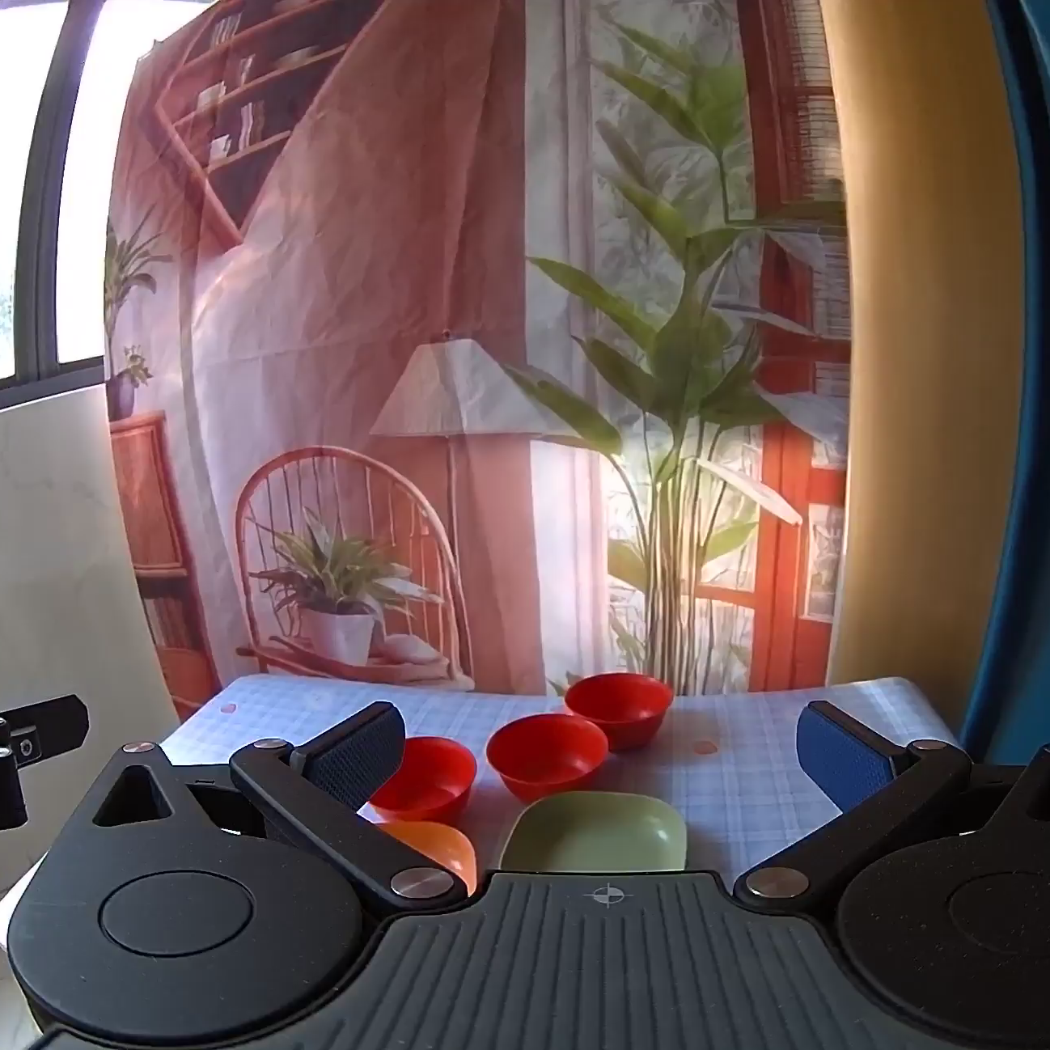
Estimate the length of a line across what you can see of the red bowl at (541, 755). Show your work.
Real size: about 11.5 cm
Opposite edges: (494, 768), (606, 737)
Size in the image = sqrt((606 - 494)^2 + (768 - 737)^2) = 116 px
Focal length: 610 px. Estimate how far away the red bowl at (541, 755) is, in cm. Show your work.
Distance from the camera = focal length * real size / size in the image = 610 * 11.5 / 116 = 60.5 cm
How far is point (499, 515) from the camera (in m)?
0.80
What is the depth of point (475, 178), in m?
0.65
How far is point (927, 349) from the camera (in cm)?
69.3
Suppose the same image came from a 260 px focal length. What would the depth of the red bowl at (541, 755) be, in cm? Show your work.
Distance from the camera = focal length * real size / size in the image = 260 * 11.5 / 116 = 25.8 cm
